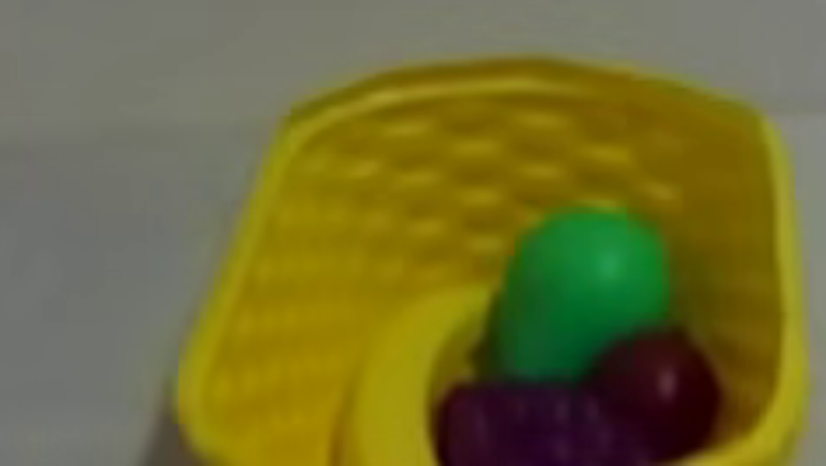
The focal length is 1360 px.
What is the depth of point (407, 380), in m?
0.516
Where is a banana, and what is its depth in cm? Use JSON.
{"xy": [404, 397], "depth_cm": 51.0}
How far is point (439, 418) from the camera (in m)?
0.489
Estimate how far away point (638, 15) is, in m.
0.649
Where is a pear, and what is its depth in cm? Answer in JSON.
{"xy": [579, 292], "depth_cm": 49.3}
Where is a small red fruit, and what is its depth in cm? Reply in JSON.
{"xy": [656, 383], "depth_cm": 47.2}
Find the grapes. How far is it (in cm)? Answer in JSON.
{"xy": [537, 436], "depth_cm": 45.8}
